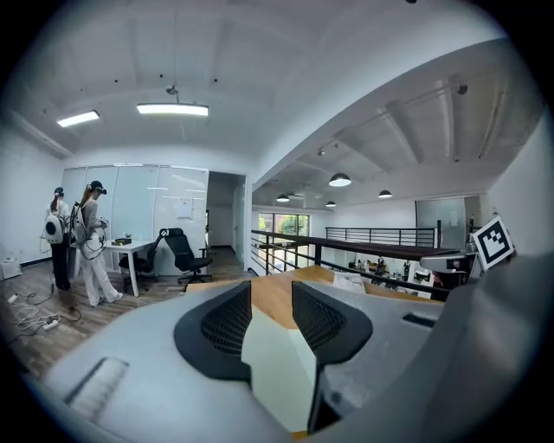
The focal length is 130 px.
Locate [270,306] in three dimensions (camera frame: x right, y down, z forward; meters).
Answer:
(-0.017, 0.400, 0.525)

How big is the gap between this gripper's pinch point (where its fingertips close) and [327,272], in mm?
962

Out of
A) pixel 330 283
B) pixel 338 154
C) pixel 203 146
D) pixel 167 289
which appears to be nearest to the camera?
pixel 330 283

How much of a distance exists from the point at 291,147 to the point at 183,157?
2.334m

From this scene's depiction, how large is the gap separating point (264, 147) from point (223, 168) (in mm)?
1030

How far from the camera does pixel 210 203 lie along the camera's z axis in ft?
17.139

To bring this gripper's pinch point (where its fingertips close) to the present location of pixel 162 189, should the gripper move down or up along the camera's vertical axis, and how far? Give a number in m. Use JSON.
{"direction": "up", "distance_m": 0.646}

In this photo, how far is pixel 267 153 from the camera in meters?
2.486

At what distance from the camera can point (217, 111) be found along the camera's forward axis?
217.5 cm

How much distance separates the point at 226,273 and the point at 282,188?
4.869 metres

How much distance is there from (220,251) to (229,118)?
4471mm

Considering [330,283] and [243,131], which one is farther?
[243,131]

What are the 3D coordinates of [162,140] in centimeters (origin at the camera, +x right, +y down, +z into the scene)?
(-248.2, -173.7, 209.1)

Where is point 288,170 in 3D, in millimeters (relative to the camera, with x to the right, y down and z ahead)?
(575, -1965, 5037)

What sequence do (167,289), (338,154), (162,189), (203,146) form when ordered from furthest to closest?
1. (338,154)
2. (203,146)
3. (162,189)
4. (167,289)

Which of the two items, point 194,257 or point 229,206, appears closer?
point 194,257

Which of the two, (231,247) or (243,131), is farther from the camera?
(231,247)

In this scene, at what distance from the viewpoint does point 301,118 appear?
56.64 inches

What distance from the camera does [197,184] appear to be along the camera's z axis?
2.528 m

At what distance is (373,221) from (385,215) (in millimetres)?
679

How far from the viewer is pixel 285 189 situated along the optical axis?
21.160 feet

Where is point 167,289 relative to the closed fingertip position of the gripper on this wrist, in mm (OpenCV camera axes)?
(-1738, 1096, 1496)

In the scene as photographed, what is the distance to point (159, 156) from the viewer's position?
6.844ft

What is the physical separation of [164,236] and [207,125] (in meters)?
2.633

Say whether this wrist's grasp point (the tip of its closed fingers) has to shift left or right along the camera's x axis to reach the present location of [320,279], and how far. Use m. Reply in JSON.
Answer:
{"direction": "right", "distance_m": 0.298}

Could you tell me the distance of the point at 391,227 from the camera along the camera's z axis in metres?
4.672

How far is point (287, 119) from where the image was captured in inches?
69.55
